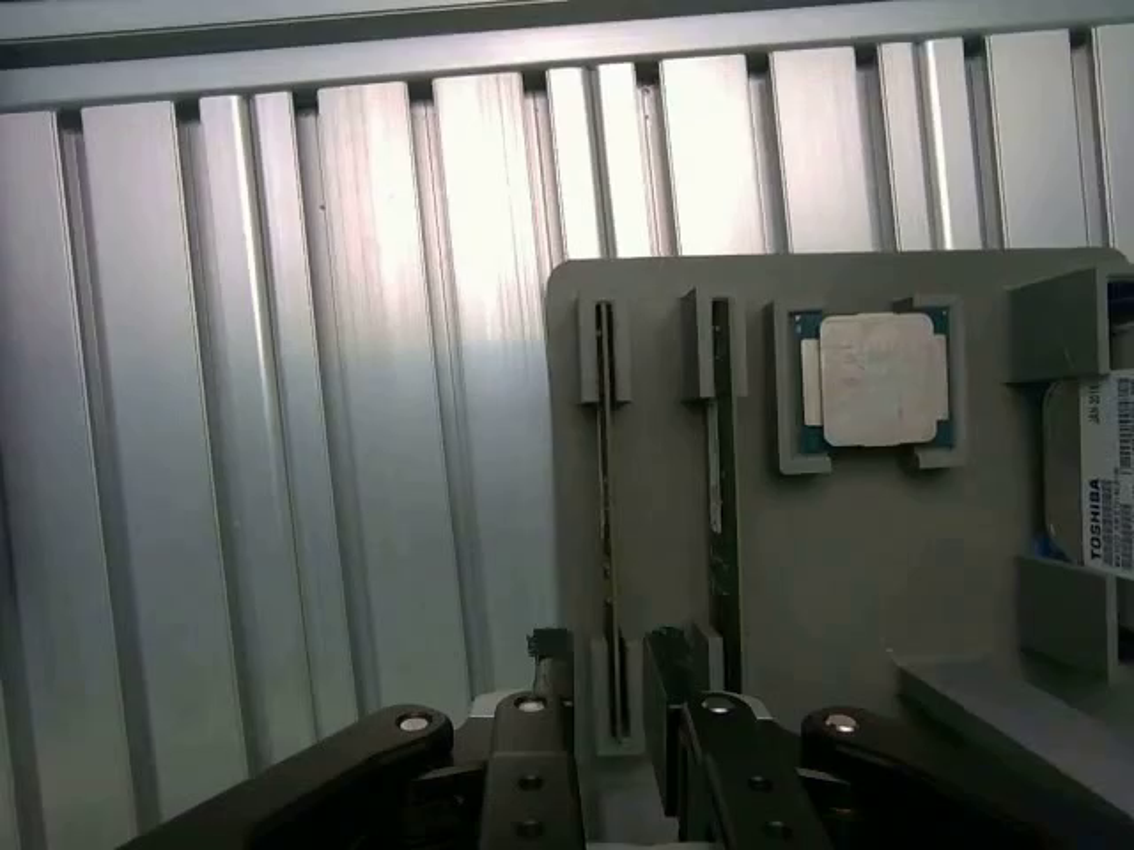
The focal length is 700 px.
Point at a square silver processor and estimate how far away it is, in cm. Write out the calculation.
Position in the image: (883, 376)
Edge pixels: (880, 312), (884, 445)
Apparent size = √((884 - 880)² + (445 - 312)²) = 133 px
Physical size ≈ 4.3 cm
Distance from the camera = focal length · physical size / apparent size = 700 · 4.3 / 133 = 22.6 cm
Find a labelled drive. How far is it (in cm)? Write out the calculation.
Position in the image: (1108, 479)
Edge pixels: (1087, 379), (1087, 565)
Apparent size = 565 - 379 = 186 px
Physical size ≈ 5.9 cm
Distance from the camera = focal length · physical size / apparent size = 700 · 5.9 / 186 = 22.2 cm
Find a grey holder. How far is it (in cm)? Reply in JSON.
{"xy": [851, 567], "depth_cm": 24.0}
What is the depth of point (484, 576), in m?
0.240
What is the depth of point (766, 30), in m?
0.247
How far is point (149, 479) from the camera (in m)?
0.236
